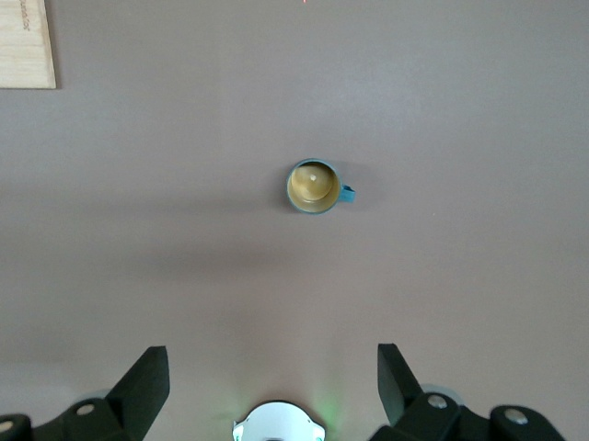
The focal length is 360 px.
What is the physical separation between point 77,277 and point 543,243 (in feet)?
2.814

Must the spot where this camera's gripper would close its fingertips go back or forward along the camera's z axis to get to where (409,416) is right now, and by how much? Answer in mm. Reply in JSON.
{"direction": "back", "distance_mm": 63}

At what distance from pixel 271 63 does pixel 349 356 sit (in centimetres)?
55.0

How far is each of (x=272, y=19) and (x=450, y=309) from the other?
590mm

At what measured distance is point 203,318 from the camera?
68.4cm

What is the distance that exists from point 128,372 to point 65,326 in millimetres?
713

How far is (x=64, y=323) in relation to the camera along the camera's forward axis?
69.8 cm

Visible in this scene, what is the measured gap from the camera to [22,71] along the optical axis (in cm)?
58.3

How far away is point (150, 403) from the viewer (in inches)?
5.21

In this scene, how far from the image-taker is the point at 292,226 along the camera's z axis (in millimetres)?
635

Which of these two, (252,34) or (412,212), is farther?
(412,212)

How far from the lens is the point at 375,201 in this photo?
24.36 inches

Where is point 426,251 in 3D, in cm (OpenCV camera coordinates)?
(23.2, 5.3, 63.6)

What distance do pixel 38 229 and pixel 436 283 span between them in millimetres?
740

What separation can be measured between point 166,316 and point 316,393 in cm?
33.6

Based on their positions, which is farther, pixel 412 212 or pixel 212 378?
pixel 212 378

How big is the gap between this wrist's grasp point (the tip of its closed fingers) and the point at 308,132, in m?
0.480

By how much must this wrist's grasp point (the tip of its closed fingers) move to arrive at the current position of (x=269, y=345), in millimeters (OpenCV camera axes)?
(-43, 182, 529)

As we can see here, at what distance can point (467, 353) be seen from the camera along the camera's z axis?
2.236 ft

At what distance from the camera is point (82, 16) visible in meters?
0.563

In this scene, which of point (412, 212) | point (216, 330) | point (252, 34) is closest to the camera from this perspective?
point (252, 34)

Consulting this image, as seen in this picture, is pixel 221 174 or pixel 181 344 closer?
pixel 221 174

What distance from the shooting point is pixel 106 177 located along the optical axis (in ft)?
2.049

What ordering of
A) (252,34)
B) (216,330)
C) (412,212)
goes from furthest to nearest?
(216,330) > (412,212) > (252,34)

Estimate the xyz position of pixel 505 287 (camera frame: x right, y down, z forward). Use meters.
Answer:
(0.382, 0.120, 0.647)

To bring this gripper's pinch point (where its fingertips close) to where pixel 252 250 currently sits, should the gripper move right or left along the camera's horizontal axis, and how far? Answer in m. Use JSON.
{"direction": "left", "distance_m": 0.069}

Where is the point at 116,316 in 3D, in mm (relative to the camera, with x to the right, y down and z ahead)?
(-352, 185, 690)
